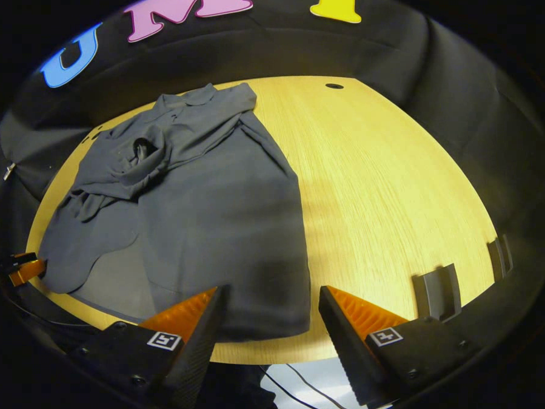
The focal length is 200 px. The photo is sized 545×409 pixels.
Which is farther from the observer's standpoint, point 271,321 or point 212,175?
point 212,175

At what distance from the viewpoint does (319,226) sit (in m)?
0.19

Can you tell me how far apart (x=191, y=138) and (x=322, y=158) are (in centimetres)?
21.5

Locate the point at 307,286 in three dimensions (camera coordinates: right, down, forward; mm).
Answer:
(31, 82, 157)

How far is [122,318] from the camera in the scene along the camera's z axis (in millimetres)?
134

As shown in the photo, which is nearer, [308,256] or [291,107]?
[308,256]

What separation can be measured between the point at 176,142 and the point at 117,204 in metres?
0.16

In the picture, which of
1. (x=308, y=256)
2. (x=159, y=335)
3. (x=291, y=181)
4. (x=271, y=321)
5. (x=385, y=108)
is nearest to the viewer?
(x=159, y=335)

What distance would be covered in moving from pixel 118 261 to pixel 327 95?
0.57 metres

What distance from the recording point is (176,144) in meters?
0.29

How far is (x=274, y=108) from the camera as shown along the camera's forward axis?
366 millimetres

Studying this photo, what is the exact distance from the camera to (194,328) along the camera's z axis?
0.08m

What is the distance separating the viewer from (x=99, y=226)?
21.9cm

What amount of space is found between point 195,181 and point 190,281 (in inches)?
5.99

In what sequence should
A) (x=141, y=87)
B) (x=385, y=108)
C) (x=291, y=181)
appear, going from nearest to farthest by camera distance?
(x=291, y=181)
(x=385, y=108)
(x=141, y=87)

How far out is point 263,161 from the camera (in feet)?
0.86

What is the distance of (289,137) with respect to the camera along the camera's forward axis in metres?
0.29

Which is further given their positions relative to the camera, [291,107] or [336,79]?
[336,79]

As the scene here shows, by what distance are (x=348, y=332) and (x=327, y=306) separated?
4.2 centimetres

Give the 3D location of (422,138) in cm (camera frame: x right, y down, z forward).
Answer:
(30.6, -15.4, 28.4)

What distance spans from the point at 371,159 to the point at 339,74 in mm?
523

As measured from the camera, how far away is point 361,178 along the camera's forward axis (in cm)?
22.7

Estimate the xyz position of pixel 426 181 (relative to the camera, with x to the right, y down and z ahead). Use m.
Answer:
(0.225, -0.039, 0.217)
